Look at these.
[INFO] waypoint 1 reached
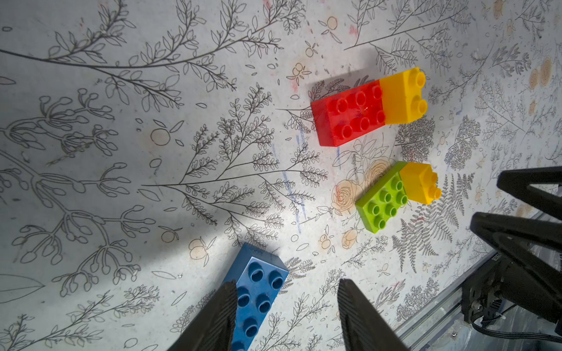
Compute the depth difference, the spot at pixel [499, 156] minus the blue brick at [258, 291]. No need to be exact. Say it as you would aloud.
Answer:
fifteen centimetres
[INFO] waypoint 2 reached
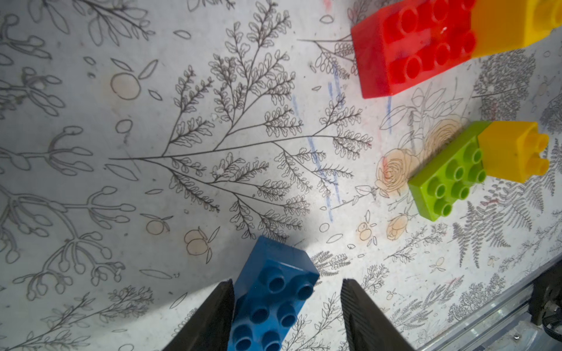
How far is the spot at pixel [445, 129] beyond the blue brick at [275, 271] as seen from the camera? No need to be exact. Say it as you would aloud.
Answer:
four centimetres
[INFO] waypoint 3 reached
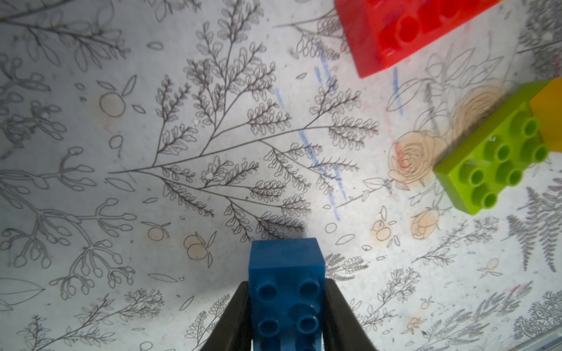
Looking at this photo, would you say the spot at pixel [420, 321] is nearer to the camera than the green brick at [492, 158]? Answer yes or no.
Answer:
no
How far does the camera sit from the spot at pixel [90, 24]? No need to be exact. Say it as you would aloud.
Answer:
seven centimetres
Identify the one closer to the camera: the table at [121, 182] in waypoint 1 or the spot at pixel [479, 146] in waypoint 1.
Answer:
the table at [121, 182] in waypoint 1
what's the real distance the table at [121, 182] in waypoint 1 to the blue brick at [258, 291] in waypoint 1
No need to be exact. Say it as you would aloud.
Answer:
ten centimetres
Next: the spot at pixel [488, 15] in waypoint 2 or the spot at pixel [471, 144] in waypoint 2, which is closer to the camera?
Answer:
the spot at pixel [488, 15] in waypoint 2
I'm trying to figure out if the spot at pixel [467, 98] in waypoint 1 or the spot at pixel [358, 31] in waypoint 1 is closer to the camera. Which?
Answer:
the spot at pixel [358, 31] in waypoint 1
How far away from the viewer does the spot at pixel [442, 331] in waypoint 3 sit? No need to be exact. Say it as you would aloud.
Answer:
fourteen centimetres
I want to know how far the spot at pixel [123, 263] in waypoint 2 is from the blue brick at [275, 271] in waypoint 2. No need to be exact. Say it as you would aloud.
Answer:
seven centimetres
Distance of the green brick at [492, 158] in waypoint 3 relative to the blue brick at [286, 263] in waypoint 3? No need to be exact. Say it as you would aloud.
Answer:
eleven centimetres
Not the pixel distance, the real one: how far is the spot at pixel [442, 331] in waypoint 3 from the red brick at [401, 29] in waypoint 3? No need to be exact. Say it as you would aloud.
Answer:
eighteen centimetres
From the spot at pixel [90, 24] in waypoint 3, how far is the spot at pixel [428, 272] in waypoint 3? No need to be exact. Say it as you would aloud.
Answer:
twenty centimetres
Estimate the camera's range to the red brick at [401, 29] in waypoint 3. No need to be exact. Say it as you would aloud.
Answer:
seven centimetres
